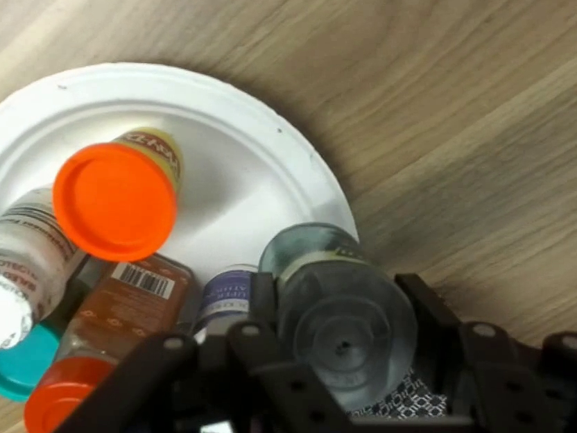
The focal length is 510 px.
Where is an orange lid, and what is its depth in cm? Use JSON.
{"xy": [73, 377], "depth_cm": 18.8}
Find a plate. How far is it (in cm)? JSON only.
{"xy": [261, 186], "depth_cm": 25.7}
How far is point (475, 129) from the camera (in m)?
0.239
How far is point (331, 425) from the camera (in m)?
0.086
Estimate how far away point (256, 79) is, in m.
0.237
